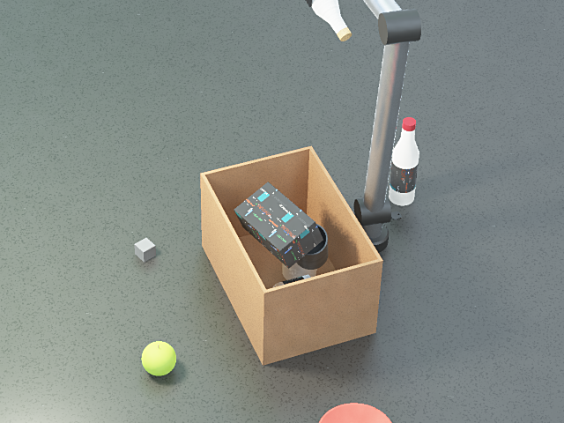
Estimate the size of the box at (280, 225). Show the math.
True size ≈ 18.0 cm
Edge pixels: (248, 197), (309, 251)
Size in pixels = sqrt((309 - 248)^2 + (251 - 197)^2) = 81 px
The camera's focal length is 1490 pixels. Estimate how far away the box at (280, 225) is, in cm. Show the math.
Distance = focal length * true size / size in pixels = 1490 * 18.0 / 81 = 331.1 cm
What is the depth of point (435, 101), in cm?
376.4
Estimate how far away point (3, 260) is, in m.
3.324
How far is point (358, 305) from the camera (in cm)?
310.6
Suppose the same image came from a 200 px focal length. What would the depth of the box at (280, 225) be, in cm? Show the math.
Distance = focal length * true size / size in pixels = 200 * 18.0 / 81 = 44.4 cm
